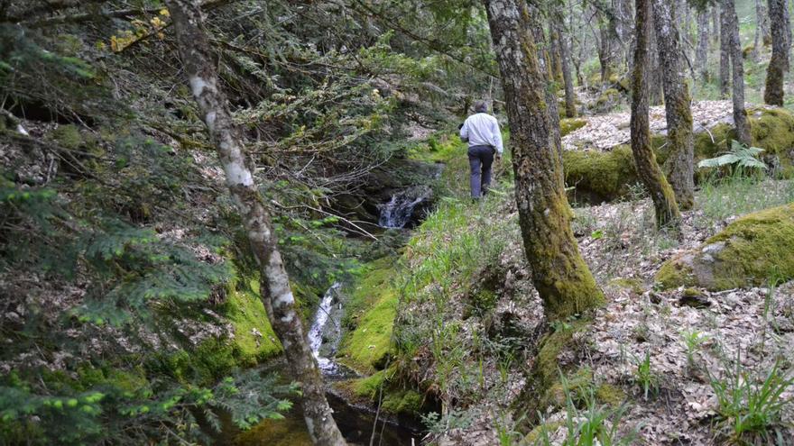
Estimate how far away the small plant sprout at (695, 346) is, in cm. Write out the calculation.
Edges: (693, 331), (693, 364)
Real span ≈ 25.7 cm
Span in the image = 364 - 331 = 33 px
Focal length ≈ 500 px
Distance from the camera = focal length * real span / span in the image = 500 * 25.7 / 33 = 389.4 cm
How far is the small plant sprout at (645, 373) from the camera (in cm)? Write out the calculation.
Edges: (648, 352), (645, 400)
Real span ≈ 36.4 cm
Span in the image = sqrt((648 - 645)^2 + (400 - 352)^2) = 48 px
Distance from the camera = focal length * real span / span in the image = 500 * 36.4 / 48 = 379.2 cm
